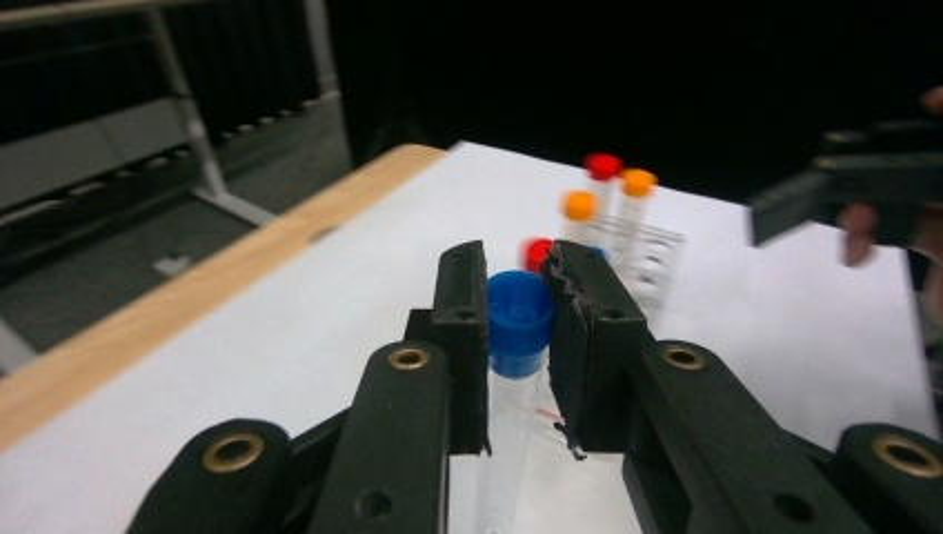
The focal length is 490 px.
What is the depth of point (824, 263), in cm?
44.3
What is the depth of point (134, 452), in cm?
29.8
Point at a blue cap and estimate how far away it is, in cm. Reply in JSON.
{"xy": [519, 294], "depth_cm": 9.9}
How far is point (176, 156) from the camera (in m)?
2.033
